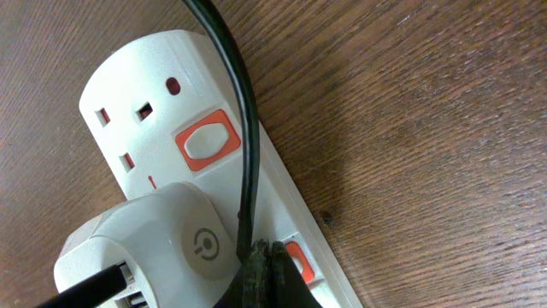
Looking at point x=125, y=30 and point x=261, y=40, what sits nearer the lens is point x=261, y=40.
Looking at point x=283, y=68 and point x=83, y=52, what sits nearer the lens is point x=283, y=68.
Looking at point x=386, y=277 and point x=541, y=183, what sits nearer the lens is point x=541, y=183.
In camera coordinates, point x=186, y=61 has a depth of 10.1cm.
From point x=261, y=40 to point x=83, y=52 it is 11.2cm.
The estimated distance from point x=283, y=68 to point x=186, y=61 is 3.7cm.
